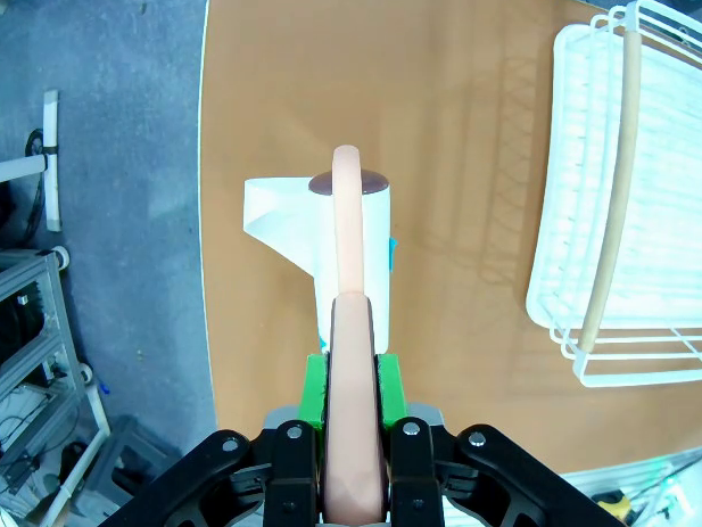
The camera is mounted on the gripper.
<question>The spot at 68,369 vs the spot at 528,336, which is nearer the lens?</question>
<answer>spot at 528,336</answer>
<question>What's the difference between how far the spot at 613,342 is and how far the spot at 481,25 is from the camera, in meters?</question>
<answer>0.097</answer>
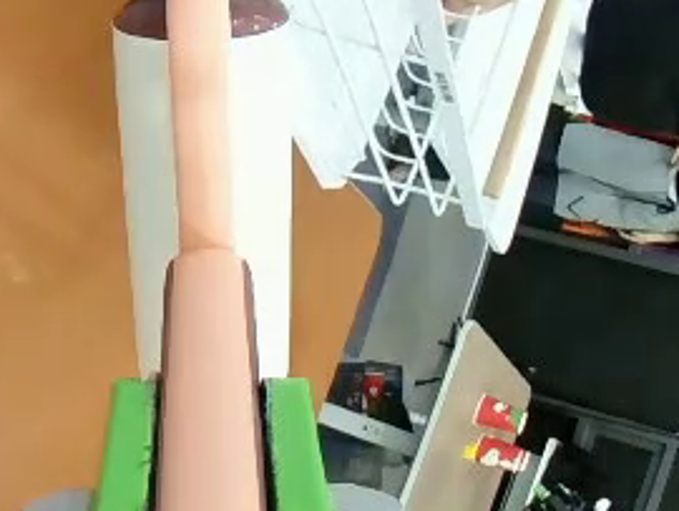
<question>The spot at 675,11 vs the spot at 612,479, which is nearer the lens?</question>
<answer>spot at 675,11</answer>
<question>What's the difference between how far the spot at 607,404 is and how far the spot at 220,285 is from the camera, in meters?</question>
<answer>4.441</answer>
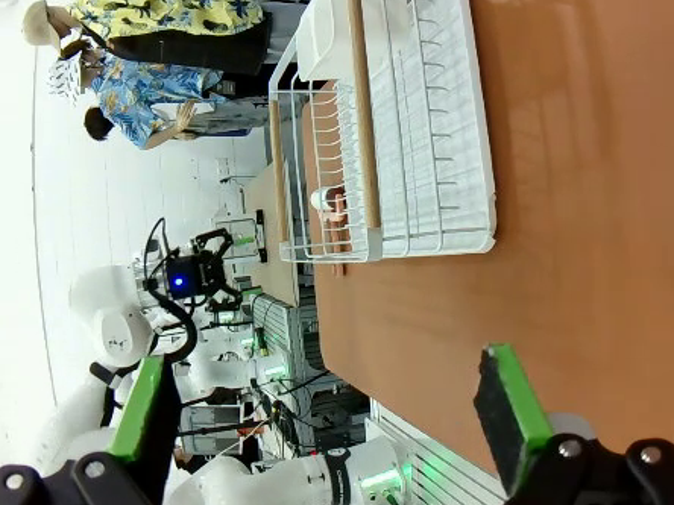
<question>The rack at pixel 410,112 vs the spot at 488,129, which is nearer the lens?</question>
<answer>spot at 488,129</answer>
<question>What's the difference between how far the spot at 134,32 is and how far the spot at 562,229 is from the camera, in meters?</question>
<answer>1.136</answer>
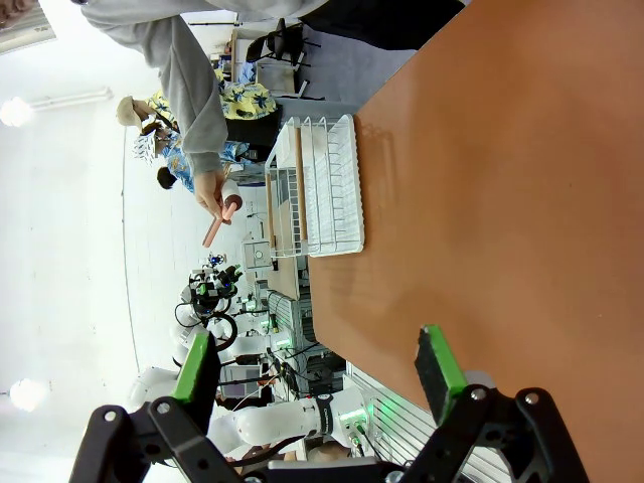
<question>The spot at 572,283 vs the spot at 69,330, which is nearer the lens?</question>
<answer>spot at 572,283</answer>
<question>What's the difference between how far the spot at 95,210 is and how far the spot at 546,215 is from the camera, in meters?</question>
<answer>3.082</answer>
